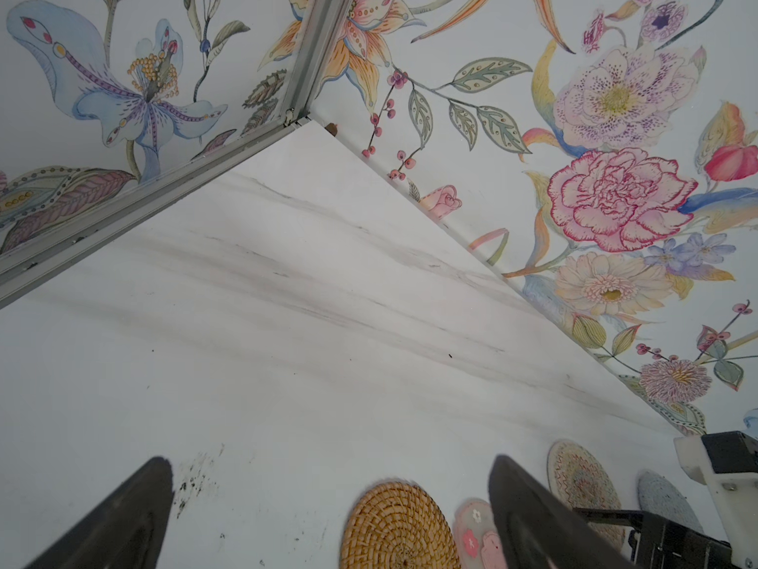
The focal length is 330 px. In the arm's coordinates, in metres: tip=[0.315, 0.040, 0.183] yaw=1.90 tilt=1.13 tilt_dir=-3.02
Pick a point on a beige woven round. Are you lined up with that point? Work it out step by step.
Beige woven round: at (400, 553)
Where the gripper would land if lowered vertically: (223, 516)
Error right in the picture ≈ 0.135 m
Error up in the picture ≈ -0.022 m
Picture right, in the arm's axes = (cos(yaw), sin(yaw)) = (cos(1.90), sin(1.90)) = (-0.323, 0.946)
Picture up, in the arm's axes = (-sin(yaw), cos(yaw)) = (-0.946, -0.323)
Move = error right × picture right + error up × picture up = 0.135 × (-0.323, 0.946) + (-0.022) × (-0.946, -0.323) = (-0.023, 0.135) m
Target = tip + move = (0.315, 0.040) + (-0.023, 0.135) = (0.292, 0.175) m
Length of the move = √((-0.023)² + 0.135²) = 0.137 m
Lined up (within 0.02 m)? 0.137 ≥ 0.02, so no
